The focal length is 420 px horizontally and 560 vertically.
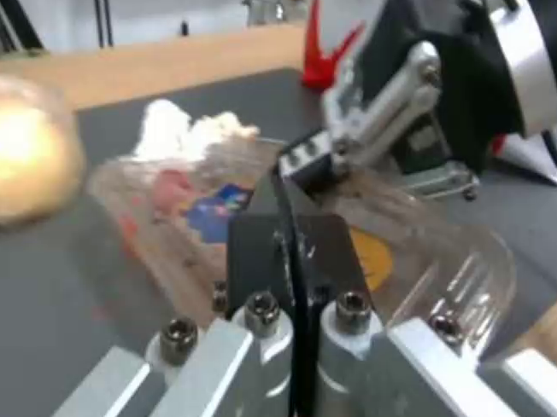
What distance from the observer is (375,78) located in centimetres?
16.6

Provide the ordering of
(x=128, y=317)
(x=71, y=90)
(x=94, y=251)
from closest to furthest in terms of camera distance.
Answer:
(x=128, y=317)
(x=94, y=251)
(x=71, y=90)

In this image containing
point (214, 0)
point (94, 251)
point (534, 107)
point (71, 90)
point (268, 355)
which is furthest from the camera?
point (214, 0)

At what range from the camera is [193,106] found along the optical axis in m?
0.435

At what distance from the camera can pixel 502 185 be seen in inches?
12.79

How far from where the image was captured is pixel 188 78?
51.5 centimetres

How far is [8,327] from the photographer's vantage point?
187 millimetres

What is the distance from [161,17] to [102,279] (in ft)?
9.810

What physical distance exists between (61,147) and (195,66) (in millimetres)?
325

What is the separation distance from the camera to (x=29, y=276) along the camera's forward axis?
0.706 feet

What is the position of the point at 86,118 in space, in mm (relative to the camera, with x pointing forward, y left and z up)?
(397, 192, 67)

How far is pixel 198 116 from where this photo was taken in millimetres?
412

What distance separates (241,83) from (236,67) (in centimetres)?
7.4

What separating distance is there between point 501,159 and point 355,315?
0.318 m

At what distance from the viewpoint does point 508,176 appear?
0.339 meters

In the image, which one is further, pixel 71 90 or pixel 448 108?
pixel 71 90

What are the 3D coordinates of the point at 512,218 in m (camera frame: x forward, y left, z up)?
(0.287, -0.153, -0.005)

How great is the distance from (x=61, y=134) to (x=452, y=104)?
0.230 meters

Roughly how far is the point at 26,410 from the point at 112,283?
2.68 inches

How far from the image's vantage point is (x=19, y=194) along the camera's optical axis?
0.234 metres

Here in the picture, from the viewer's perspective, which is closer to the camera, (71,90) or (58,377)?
(58,377)

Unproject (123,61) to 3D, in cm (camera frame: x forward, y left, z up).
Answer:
(57.7, 22.3, 15.9)

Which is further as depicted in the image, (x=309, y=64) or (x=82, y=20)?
(x=82, y=20)
